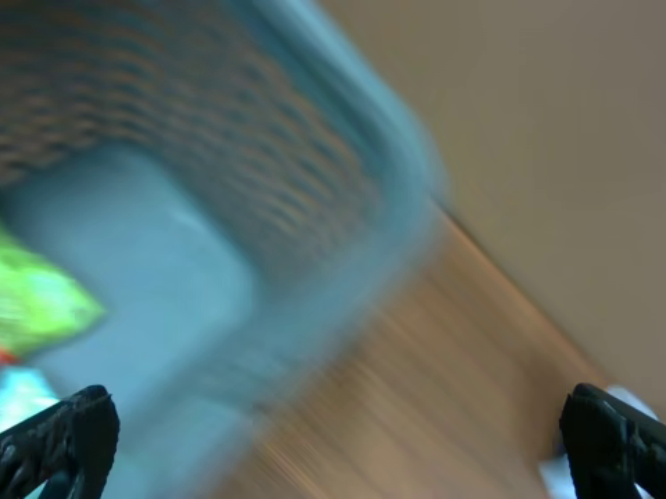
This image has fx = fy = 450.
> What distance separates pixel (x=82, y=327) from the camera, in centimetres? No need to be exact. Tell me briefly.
Roughly 39 centimetres from the viewpoint.
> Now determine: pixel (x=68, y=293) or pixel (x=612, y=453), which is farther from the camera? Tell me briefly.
That's pixel (x=68, y=293).
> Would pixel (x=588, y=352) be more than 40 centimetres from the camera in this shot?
Yes
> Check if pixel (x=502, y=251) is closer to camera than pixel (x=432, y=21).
No
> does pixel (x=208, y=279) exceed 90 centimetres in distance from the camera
No
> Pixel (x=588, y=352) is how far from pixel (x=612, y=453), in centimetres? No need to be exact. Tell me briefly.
Close to 63 centimetres.
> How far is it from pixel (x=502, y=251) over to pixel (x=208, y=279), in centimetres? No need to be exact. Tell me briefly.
Just about 39 centimetres.
